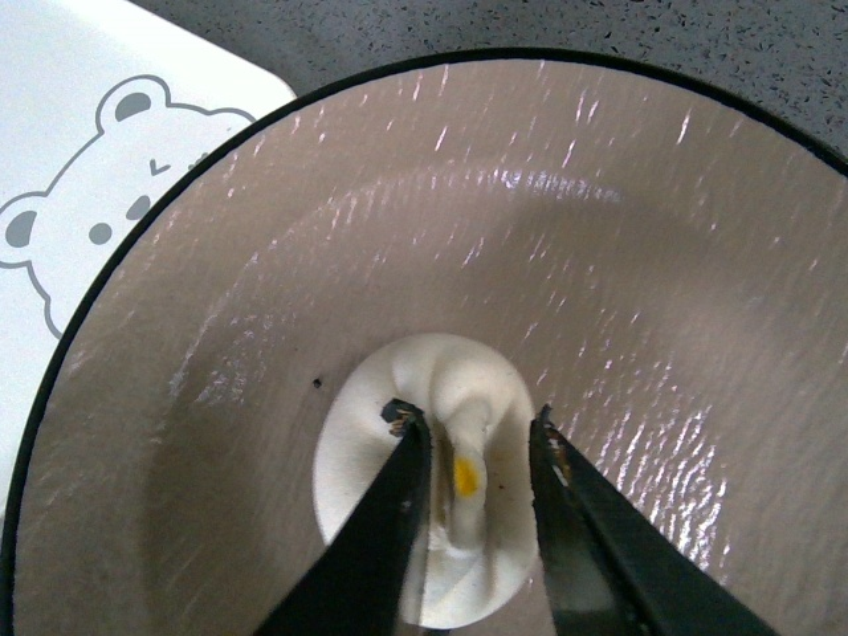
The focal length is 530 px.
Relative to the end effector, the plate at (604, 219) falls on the right.
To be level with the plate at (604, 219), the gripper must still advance 5.7 centimeters.
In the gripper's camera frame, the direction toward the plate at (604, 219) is up.
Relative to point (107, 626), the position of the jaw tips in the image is higher.
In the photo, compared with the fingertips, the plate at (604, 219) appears higher.
